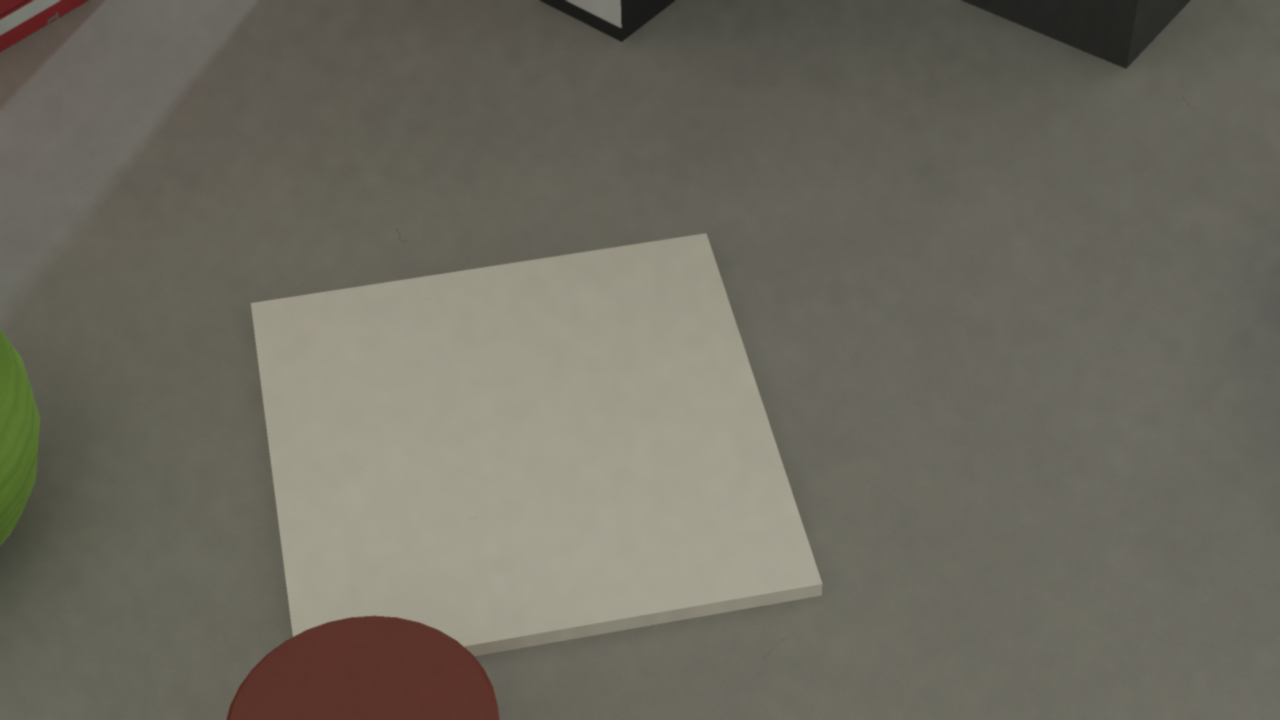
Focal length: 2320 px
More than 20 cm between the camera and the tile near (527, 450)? Yes.
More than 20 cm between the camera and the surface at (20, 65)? Yes.
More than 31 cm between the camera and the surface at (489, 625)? Yes.
